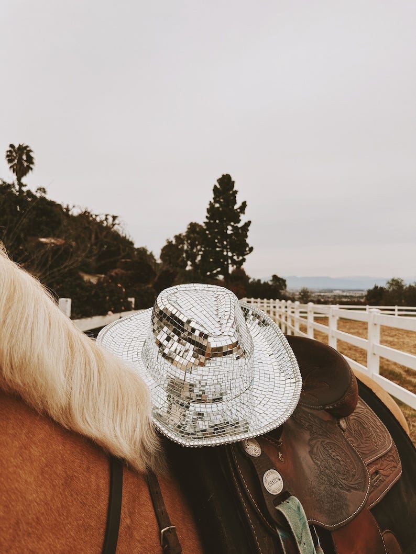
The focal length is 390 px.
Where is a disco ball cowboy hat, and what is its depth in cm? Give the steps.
Pixel: (208, 365)
Endpoints: (122, 318), (292, 411)
Apparent span = sqrt((292 - 122)**2 + (411 - 318)**2) = 194 px
True span ~ 31.1 cm
Distance = focal length * true span / apparent span = 390 * 31.1 / 194 = 62.5 cm
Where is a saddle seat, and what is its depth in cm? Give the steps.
Pixel: (324, 377)
Endpoints: (298, 337), (348, 415)
Apparent span = sqrt((348 - 298)**2 + (415 - 337)**2) = 93 px
True span ~ 21.2 cm
Distance = focal length * true span / apparent span = 390 * 21.2 / 93 = 88.9 cm
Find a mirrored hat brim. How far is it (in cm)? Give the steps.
Pixel: (223, 412)
Endpoints: (97, 340), (298, 399)
Apparent span = sqrt((298 - 97)**2 + (399 - 340)**2) = 209 px
True span ~ 35.4 cm
Distance = focal length * true span / apparent span = 390 * 35.4 / 209 = 66.1 cm
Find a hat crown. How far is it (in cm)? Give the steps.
Pixel: (199, 325)
Endpoints: (152, 317), (249, 335)
Apparent span = sqrt((249 - 152)**2 + (335 - 317)**2) = 99 px
True span ~ 15.9 cm
Distance = focal length * true span / apparent span = 390 * 15.9 / 99 = 62.6 cm
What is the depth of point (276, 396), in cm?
67.9
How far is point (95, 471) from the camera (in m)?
0.497
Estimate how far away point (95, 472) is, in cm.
49.7
